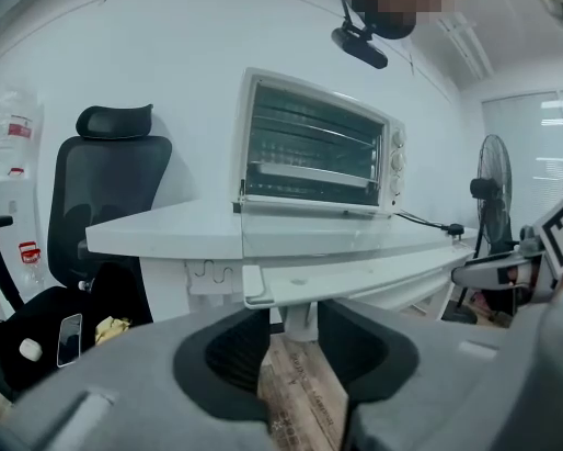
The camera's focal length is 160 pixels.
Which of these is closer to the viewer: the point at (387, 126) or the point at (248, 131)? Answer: the point at (248, 131)
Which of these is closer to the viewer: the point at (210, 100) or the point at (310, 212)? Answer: the point at (310, 212)
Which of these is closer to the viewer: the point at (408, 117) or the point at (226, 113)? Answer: the point at (226, 113)
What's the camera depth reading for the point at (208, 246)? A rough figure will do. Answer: around 14 cm
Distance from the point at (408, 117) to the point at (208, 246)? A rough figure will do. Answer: around 151 cm
